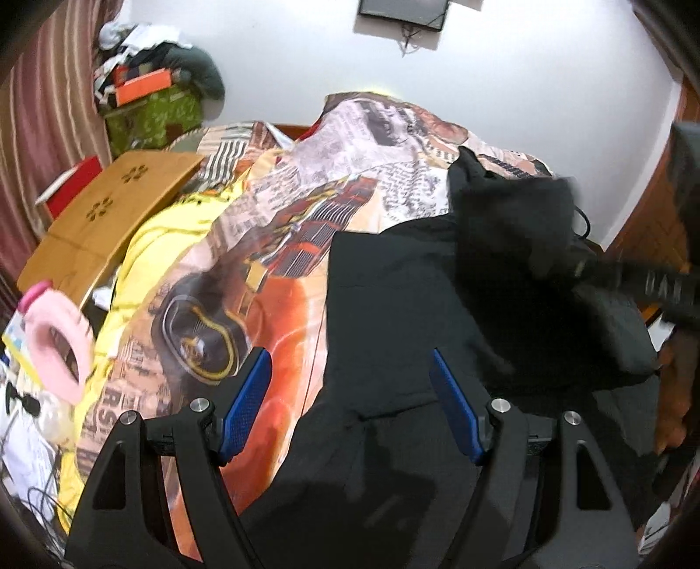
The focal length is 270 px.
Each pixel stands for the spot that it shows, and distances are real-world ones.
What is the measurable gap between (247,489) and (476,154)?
790 mm

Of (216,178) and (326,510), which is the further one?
(216,178)

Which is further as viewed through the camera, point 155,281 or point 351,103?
point 351,103

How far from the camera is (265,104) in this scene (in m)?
1.18

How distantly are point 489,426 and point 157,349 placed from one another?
0.869ft

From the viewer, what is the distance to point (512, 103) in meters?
1.01

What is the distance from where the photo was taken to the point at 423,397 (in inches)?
7.65

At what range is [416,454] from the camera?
0.16 m

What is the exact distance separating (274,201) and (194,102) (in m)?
1.28

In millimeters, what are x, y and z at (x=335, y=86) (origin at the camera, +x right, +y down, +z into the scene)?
(-78, -996, 1108)

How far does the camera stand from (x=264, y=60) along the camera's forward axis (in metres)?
0.98

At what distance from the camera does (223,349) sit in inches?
9.52

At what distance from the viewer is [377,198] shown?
45.0 cm

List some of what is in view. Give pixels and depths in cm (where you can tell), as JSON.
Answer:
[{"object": "pink ring cushion", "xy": [57, 337]}, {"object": "wooden lap table", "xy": [109, 218]}, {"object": "yellow cloth", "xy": [148, 236], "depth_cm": 25.2}]

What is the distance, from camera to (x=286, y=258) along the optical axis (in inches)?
13.85

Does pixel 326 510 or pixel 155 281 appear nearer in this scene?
pixel 326 510

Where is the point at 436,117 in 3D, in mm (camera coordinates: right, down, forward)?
(248, -474, 641)

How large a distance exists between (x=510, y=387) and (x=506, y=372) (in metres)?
0.01
